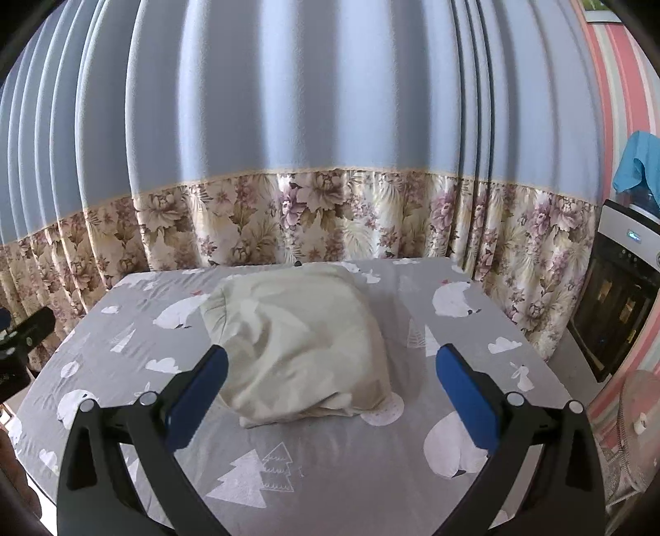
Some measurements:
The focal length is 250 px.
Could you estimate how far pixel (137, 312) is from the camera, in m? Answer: 0.464
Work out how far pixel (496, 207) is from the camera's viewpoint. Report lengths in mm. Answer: 647
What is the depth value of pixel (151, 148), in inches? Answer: 20.6
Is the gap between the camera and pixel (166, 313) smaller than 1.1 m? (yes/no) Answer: Yes
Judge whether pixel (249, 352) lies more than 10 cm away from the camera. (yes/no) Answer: Yes
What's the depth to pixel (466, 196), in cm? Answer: 62.8
